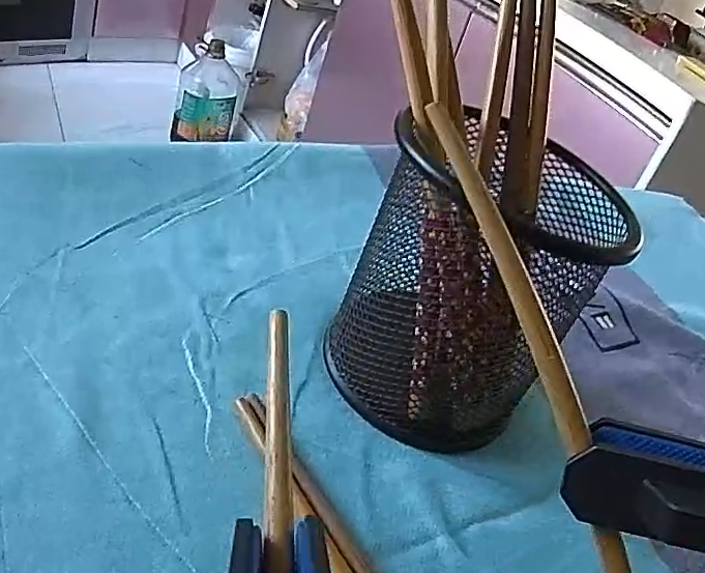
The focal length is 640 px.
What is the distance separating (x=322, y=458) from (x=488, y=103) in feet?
0.463

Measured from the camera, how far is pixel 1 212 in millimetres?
241

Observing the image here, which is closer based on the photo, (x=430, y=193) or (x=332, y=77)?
(x=430, y=193)

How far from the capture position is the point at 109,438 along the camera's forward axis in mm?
184

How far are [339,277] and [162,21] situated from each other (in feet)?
7.293

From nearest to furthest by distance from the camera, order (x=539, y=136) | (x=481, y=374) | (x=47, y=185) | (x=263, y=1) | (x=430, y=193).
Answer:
(x=430, y=193) → (x=481, y=374) → (x=539, y=136) → (x=47, y=185) → (x=263, y=1)

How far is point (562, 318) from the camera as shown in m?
0.196

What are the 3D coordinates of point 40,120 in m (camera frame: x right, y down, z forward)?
(-0.909, -0.524, 1.707)

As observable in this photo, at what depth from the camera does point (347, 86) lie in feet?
4.352

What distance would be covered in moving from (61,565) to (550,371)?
13.6 cm

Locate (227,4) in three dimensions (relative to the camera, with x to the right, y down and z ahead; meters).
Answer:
(-0.374, -0.918, 1.890)

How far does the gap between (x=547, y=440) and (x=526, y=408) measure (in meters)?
0.017

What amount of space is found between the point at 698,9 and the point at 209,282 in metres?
5.005

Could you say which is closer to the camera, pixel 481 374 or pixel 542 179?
pixel 481 374

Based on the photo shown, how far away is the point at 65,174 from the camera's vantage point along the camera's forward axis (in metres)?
0.273

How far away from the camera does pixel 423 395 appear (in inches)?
8.42

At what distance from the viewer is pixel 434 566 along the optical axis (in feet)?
0.613

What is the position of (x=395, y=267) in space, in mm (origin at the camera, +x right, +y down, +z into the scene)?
(14, -6, 203)

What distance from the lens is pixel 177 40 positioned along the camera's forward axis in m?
2.230

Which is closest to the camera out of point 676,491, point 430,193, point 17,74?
point 676,491

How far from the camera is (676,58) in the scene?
1.009 m

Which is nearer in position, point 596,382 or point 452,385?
point 452,385

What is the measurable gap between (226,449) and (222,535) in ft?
0.104
